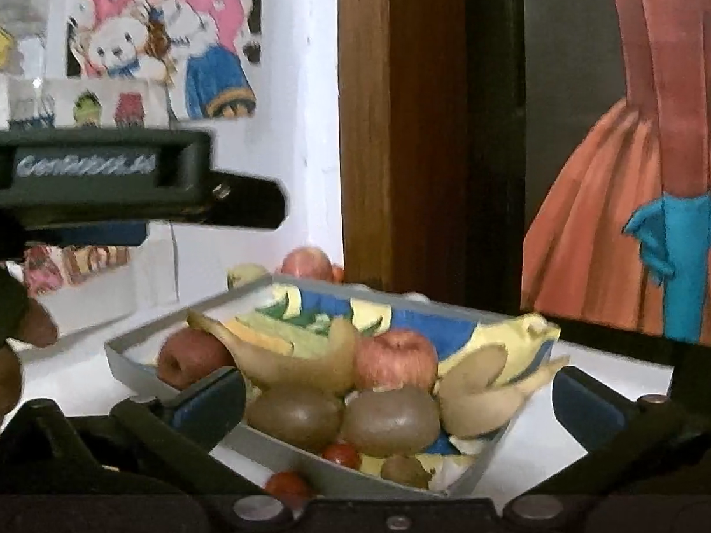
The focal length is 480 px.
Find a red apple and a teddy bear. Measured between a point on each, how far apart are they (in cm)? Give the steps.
Red apple: pixel (394, 359), depth ≈ 34.6 cm
Teddy bear: pixel (119, 55), depth ≈ 40.9 cm
Offset across the image ≈ 41.1 cm
Depth offset = 40.9 - 34.6 = 6.3 cm
Distance = sqrt(offset across the image^2 + depth offset^2) = sqrt(41.1^2 + 6.3^2) = 41.6 cm
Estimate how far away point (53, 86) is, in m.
0.35
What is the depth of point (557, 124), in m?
0.67
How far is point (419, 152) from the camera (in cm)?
64.3
